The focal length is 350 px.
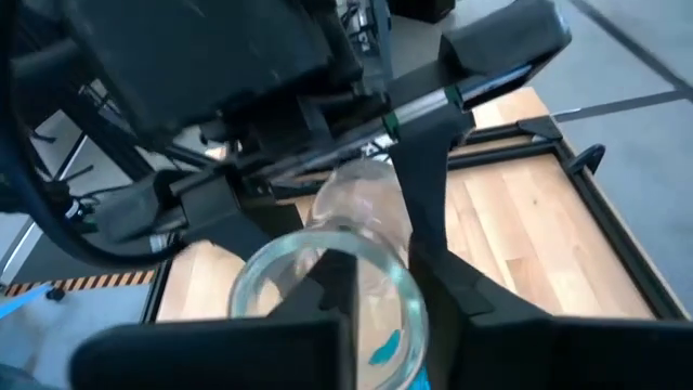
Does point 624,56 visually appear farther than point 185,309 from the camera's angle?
Yes

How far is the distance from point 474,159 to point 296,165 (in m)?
0.565

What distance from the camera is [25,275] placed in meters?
1.810

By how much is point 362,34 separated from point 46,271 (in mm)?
2261

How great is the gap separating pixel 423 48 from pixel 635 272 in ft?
7.660

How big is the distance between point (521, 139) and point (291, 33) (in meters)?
0.677

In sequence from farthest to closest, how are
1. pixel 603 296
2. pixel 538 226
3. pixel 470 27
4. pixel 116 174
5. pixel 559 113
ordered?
pixel 116 174 > pixel 559 113 > pixel 538 226 > pixel 603 296 > pixel 470 27

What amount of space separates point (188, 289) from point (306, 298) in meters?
0.610

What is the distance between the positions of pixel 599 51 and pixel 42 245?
3.448 m

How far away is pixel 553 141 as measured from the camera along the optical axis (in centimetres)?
62.2

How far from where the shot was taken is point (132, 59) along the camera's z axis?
72mm

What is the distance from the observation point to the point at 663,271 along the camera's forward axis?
4.106 feet

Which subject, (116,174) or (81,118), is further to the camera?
(116,174)

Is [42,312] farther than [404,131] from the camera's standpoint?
Yes

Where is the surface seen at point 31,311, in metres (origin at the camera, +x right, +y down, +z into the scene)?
(-1.488, 0.561, 1.651)

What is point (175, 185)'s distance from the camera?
138 mm

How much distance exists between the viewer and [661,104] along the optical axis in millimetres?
1767

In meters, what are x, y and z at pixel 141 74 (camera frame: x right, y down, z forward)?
(-0.043, -0.025, 0.074)

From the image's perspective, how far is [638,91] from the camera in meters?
1.859

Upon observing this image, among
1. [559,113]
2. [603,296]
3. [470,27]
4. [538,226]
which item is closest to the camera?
[470,27]

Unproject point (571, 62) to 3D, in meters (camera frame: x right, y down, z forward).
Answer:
(1.383, -0.802, 2.127)

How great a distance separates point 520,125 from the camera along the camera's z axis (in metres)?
0.660

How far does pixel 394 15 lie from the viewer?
113.96 inches
